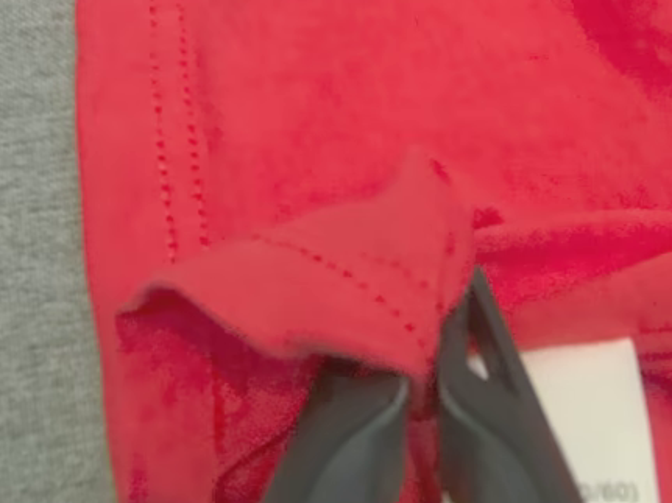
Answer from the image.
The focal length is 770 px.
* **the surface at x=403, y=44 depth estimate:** 13.4 cm
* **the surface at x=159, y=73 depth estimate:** 12.3 cm
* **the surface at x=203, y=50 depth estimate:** 12.7 cm
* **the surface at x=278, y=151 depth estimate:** 12.4 cm
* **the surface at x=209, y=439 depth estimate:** 10.4 cm
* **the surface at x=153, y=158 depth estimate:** 11.8 cm
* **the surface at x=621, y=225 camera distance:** 11.9 cm
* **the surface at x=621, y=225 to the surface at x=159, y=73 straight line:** 7.8 cm
